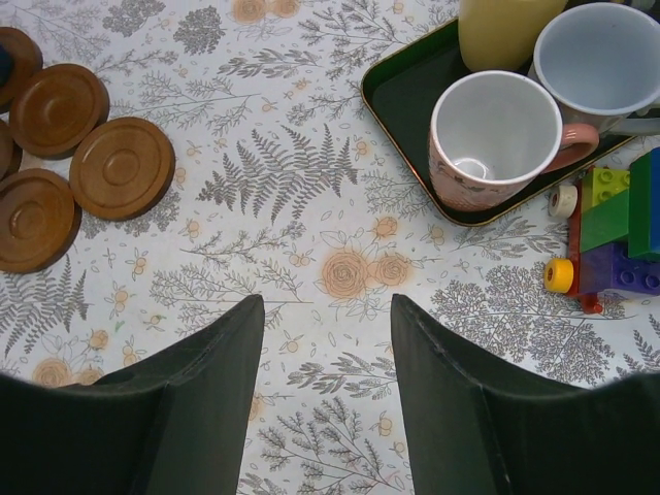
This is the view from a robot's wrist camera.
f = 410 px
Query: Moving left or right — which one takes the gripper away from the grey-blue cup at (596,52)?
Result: left
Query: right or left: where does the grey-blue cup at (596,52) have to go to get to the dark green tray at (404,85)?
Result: left
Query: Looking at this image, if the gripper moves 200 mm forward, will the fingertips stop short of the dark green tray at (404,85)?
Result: Yes
